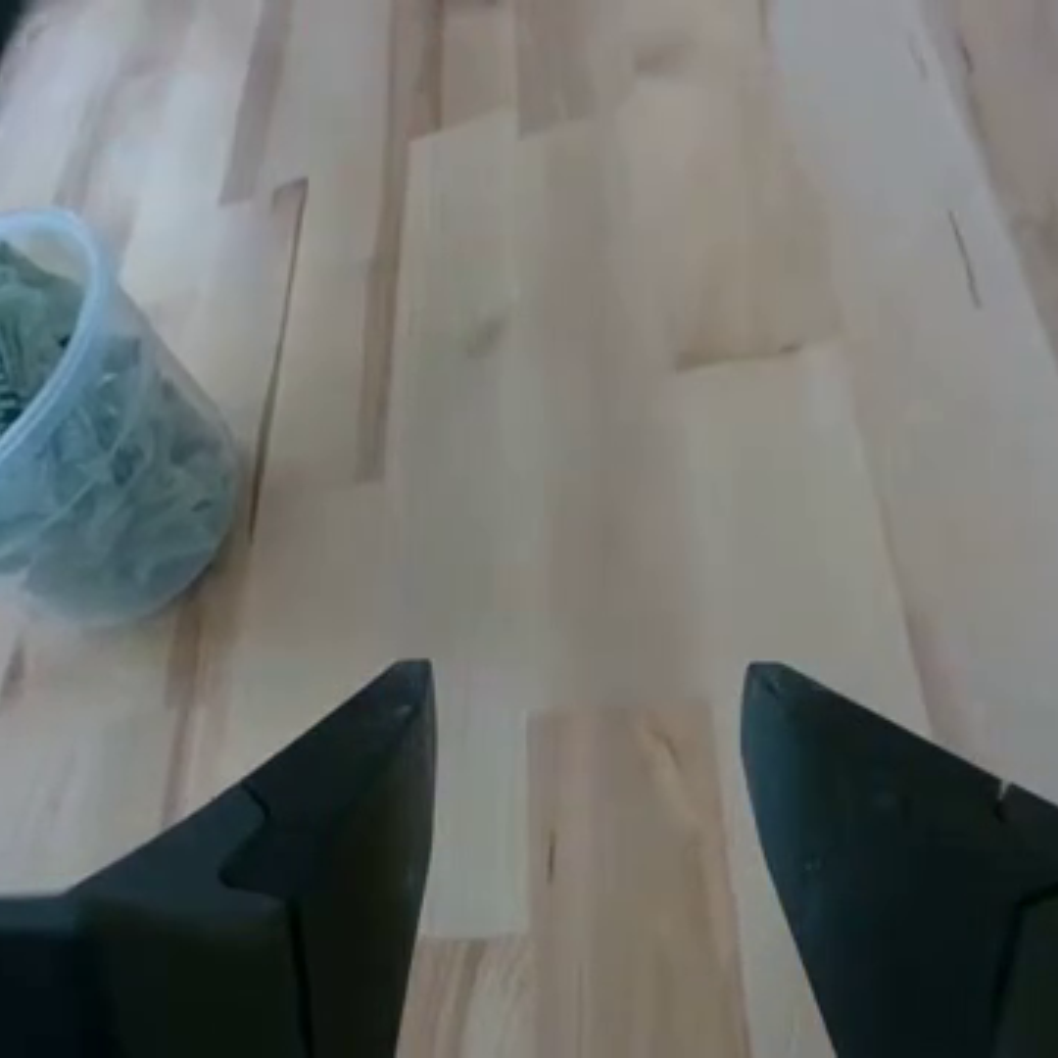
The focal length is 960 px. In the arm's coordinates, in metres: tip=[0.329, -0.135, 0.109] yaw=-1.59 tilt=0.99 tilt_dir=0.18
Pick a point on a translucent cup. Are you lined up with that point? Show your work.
Translucent cup: pixel (74, 524)
Going straight down, the gripper lands at: (706, 915)
Error right in the image ≈ -0.142 m
Error up in the image ≈ 0.093 m
Image right, in the arm's axes = (cos(yaw), sin(yaw)) = (cos(-1.59), sin(-1.59)) = (-0.019, -1.000)
Image up, in the arm's axes = (-sin(yaw), cos(yaw)) = (1.000, -0.019)
Move = error right × image right + error up × image up = -0.142 × (-0.019, -1.000) + 0.093 × (1.000, -0.019) = (0.096, 0.140) m
Goal = tip + move = (0.329, -0.135) + (0.096, 0.140) = (0.425, 0.005) m
Distance to move = √(0.096² + 0.140²) = 0.170 m
Lined up (within 0.02 m)? 0.170 ≥ 0.02, so no
